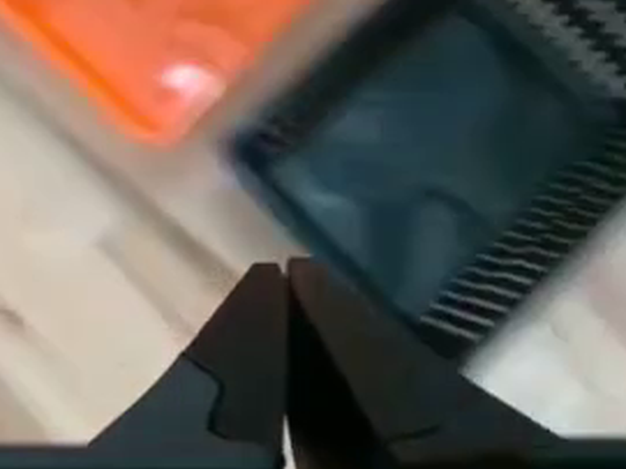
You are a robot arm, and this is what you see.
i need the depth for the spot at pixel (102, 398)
33.8 centimeters.
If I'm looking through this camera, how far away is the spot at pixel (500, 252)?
36.6 centimeters.
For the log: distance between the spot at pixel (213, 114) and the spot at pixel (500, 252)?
14.9 centimeters.
